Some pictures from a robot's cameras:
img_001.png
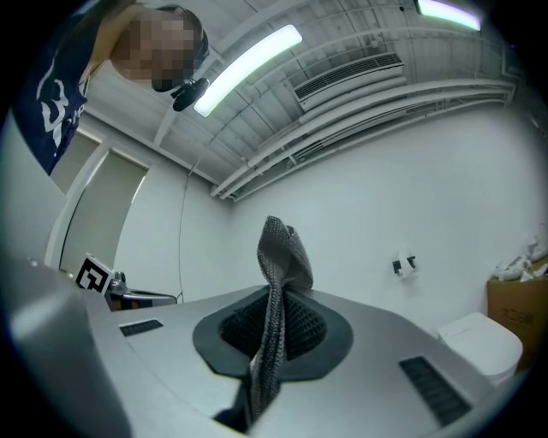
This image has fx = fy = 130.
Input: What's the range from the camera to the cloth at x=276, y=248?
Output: Looks like 0.10 m.
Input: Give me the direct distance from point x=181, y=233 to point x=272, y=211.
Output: It's about 1.34 m.
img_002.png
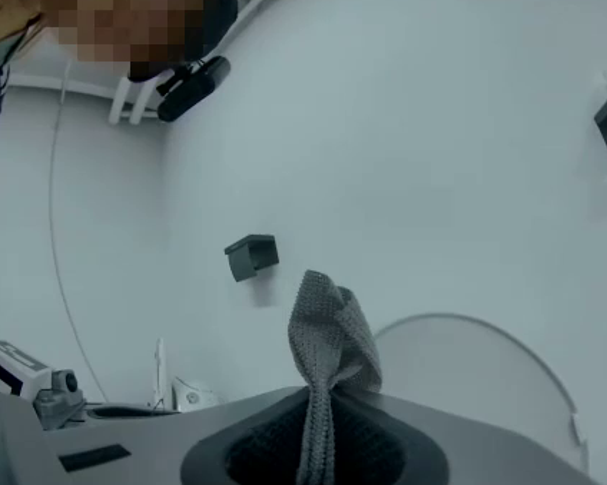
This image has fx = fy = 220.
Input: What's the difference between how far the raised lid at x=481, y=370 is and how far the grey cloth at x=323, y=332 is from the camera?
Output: I'd say 0.05 m.
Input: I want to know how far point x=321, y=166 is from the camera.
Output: It's about 0.67 m away.
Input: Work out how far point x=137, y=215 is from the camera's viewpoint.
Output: It's about 1.49 m away.
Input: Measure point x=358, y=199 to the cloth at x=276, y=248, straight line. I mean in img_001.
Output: Around 1.37 m, point to point.
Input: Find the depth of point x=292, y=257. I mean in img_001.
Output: The camera is 0.10 m from point x=292, y=257.
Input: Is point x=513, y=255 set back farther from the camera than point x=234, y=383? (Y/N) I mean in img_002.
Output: N
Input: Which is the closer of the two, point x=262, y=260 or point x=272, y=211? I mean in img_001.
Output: Point x=262, y=260 is in front.
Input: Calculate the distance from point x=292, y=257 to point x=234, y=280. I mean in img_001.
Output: It comes to 2.09 m.
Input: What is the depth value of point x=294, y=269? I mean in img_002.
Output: Estimated at 0.72 m.
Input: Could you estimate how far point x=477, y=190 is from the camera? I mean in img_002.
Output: Maybe 0.39 m.
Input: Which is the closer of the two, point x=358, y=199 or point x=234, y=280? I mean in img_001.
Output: Point x=358, y=199.
